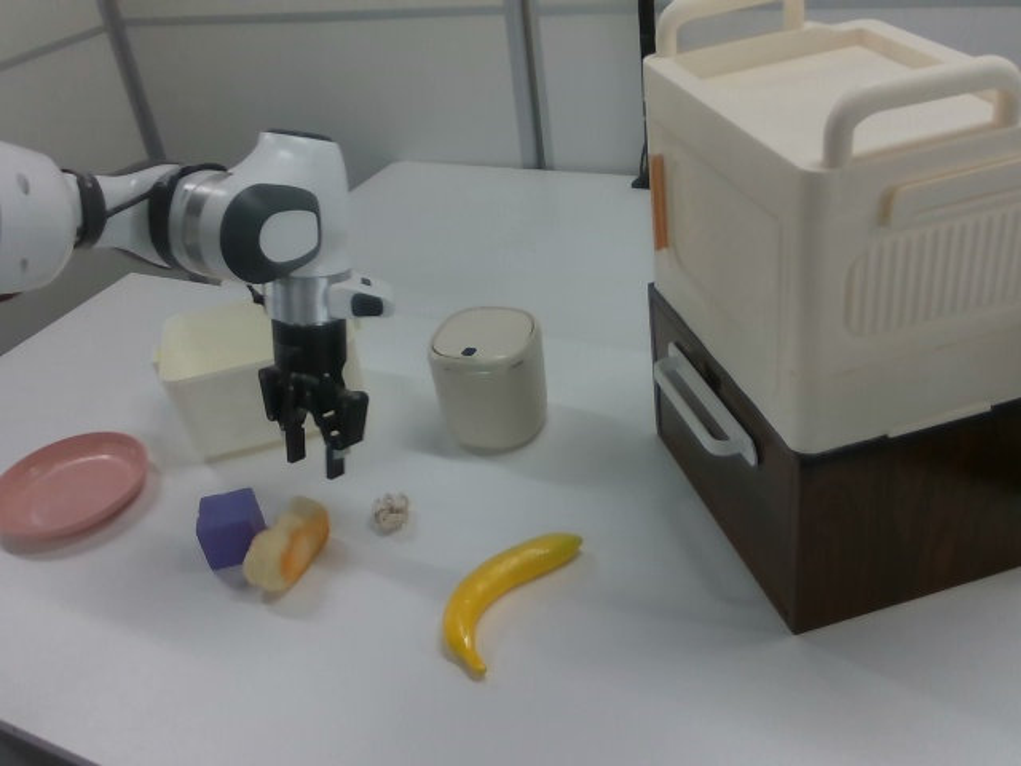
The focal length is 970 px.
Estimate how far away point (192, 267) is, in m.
0.87
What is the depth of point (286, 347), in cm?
96.5
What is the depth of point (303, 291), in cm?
93.4
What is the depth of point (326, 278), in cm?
93.8
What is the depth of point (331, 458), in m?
1.02
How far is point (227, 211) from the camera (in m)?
0.82
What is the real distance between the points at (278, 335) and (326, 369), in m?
0.06
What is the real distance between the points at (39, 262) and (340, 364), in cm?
36.7
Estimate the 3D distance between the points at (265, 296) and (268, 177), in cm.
13.7
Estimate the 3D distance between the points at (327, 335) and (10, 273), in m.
0.35
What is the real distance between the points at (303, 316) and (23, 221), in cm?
33.0
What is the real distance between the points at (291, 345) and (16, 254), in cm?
34.0
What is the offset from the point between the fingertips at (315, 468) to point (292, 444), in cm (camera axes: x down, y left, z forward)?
-2.6, 2.5, 0.2
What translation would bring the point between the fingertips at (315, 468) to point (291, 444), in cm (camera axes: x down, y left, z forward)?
-2.6, 2.6, 0.0
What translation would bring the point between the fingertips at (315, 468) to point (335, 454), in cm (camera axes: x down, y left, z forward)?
-1.8, -3.0, -3.9
